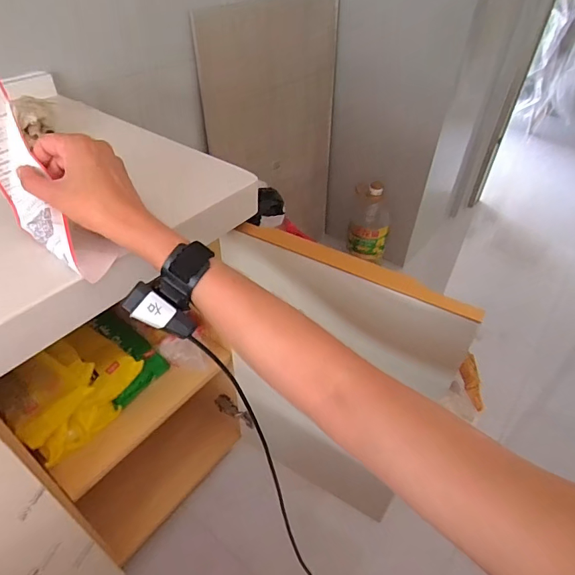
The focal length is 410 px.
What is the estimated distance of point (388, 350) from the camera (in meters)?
0.534

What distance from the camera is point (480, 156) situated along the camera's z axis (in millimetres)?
1828

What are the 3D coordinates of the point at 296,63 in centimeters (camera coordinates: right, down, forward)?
(2.7, -67.5, 123.1)

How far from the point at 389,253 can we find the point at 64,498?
136.4cm

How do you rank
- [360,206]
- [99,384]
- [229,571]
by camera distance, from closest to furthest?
[99,384] → [229,571] → [360,206]

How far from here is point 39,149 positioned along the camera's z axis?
40.4 centimetres

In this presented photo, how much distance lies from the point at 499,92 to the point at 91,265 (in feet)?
5.848

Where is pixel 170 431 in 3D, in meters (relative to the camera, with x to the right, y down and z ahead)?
(-0.286, 0.352, 1.000)

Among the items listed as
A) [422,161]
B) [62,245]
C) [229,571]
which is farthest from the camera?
[422,161]

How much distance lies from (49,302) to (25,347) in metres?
0.045

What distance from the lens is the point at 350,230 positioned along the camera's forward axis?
160.6 cm

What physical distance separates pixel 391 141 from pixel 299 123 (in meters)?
0.342

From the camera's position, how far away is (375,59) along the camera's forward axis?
1384 millimetres

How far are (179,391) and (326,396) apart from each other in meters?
0.422

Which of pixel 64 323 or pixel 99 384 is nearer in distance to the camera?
pixel 64 323

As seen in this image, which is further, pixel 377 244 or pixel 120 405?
pixel 377 244

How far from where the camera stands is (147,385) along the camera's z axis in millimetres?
706

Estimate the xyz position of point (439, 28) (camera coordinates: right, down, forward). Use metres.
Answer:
(0.433, -0.735, 1.160)

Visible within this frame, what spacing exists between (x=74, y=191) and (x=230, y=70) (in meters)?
0.760

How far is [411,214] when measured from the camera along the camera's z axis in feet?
4.926

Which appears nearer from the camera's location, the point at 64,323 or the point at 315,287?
the point at 64,323

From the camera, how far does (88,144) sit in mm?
384

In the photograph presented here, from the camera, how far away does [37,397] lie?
1.933 ft
